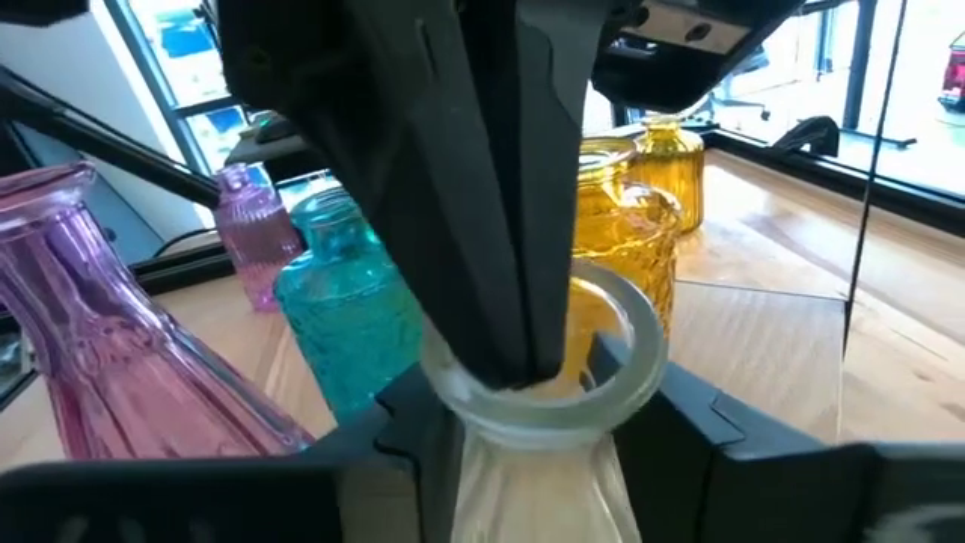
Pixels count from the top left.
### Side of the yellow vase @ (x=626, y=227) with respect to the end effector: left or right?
right

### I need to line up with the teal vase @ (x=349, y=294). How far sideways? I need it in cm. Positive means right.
-5.6

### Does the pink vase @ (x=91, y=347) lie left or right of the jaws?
left

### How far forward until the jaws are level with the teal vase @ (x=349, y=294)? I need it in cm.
4.6

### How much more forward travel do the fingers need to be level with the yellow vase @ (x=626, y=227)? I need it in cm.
7.7

